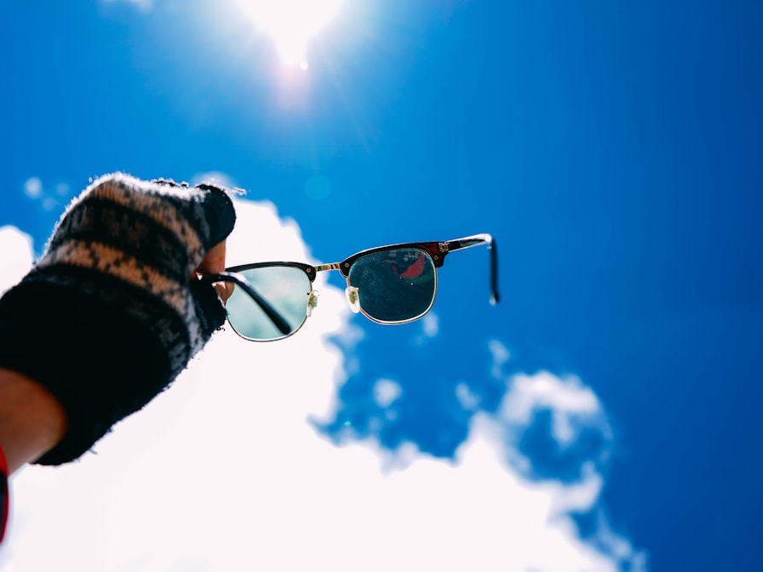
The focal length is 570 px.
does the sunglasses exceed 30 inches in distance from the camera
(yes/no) No
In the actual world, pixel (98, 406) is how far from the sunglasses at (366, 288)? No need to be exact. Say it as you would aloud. Nine inches
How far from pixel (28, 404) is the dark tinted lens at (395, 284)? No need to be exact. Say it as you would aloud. Nine inches
